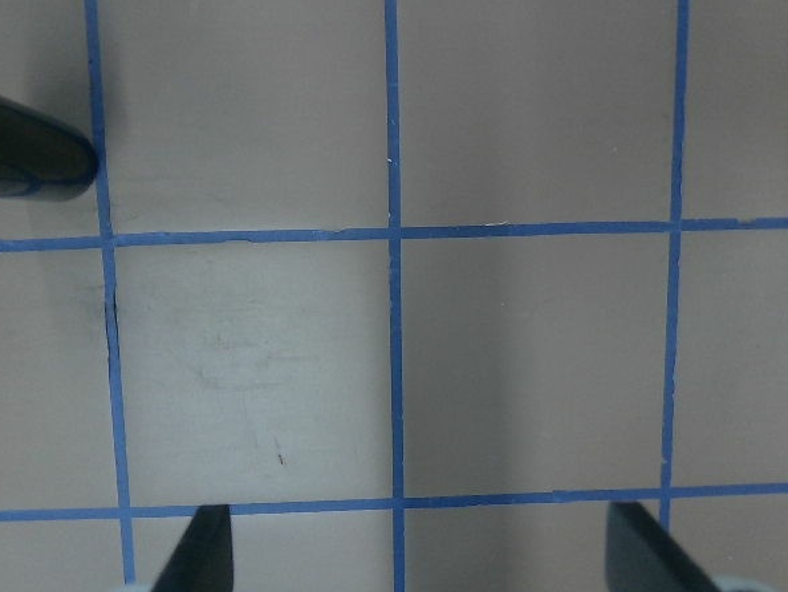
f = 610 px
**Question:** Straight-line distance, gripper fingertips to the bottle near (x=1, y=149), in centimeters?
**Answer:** Approximately 34.7 cm.

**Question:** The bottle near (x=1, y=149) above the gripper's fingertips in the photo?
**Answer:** Yes.

